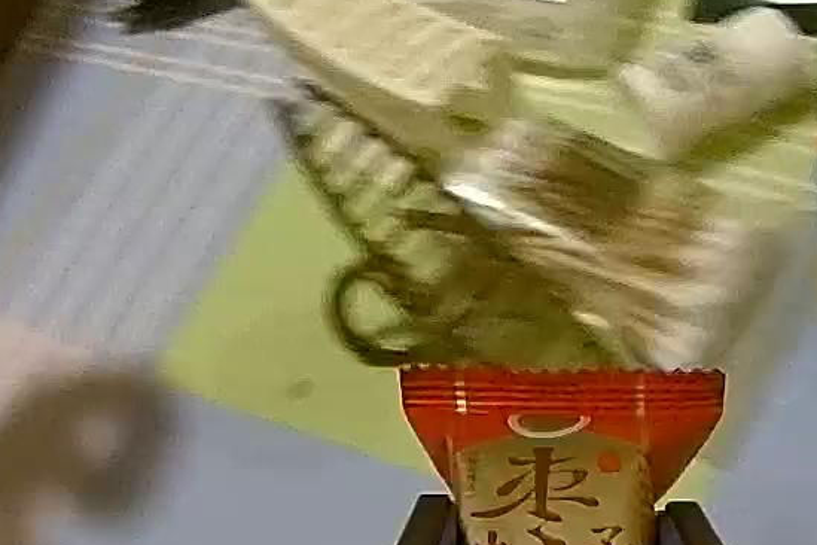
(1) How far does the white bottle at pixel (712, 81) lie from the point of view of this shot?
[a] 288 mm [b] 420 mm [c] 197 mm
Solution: a
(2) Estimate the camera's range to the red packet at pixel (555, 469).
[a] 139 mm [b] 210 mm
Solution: a
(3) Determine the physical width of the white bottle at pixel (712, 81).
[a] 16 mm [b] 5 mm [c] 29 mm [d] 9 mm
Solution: c
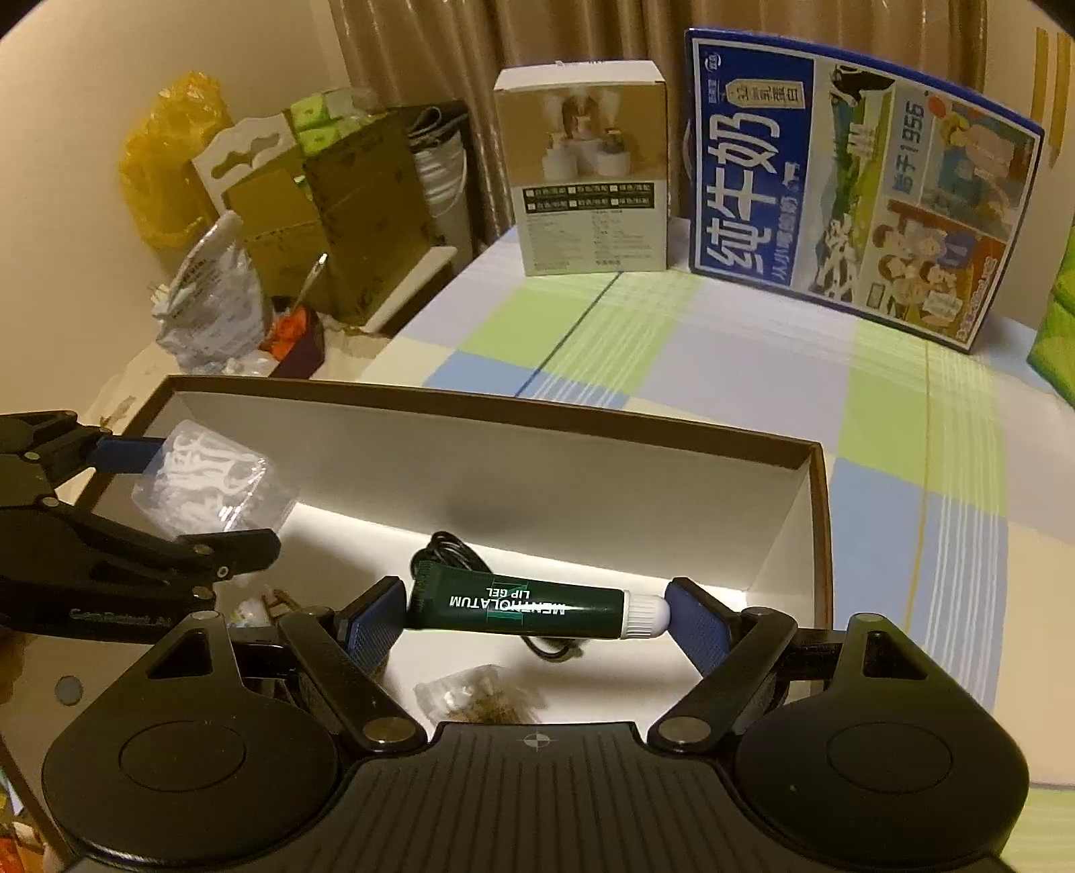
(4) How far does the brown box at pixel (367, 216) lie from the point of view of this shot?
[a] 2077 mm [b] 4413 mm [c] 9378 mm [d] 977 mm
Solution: d
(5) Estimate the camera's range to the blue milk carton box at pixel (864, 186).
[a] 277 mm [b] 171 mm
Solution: a
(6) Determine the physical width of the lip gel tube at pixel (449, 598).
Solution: 16 mm.
